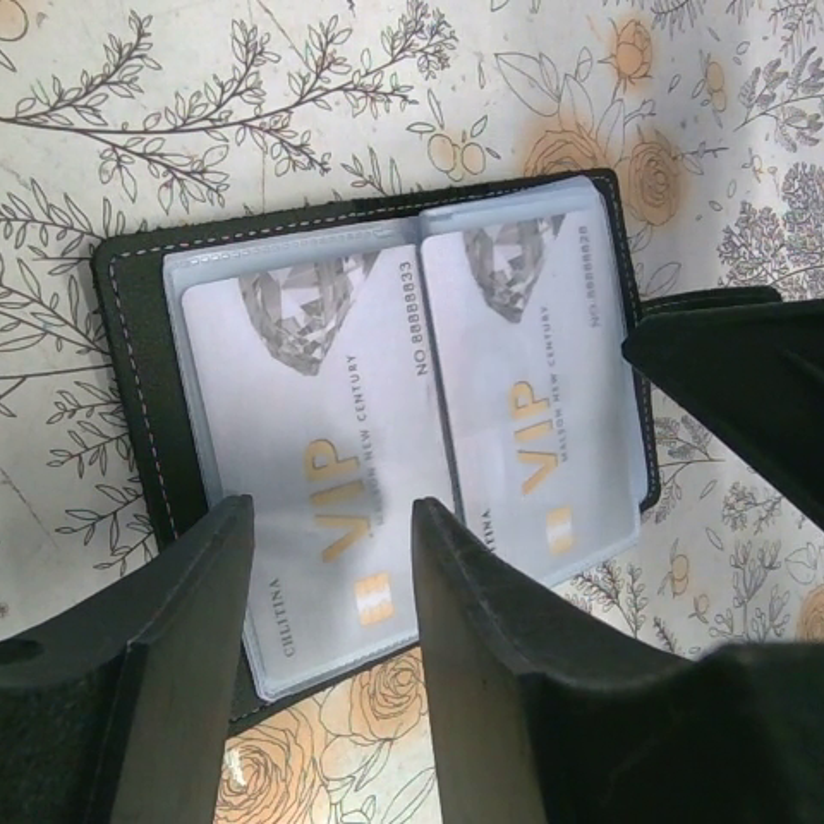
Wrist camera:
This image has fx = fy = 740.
(1) The card holder seen at (129,256): move left or right to align with the gripper?
a) left
b) right
Solution: b) right
(2) In the picture, does the path from the white credit card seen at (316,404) to the card holder seen at (129,256) go down or up?
a) down
b) up
Solution: b) up
(3) Taking the white credit card as the fixed target, in which direction, right or left, must the card holder seen at (129,256) travel within the frame?
a) right
b) left
Solution: a) right
(4) Would the fingertips stop short of the card holder seen at (129,256) with the gripper advancing 0.015 metres?
a) No
b) Yes
Solution: b) Yes
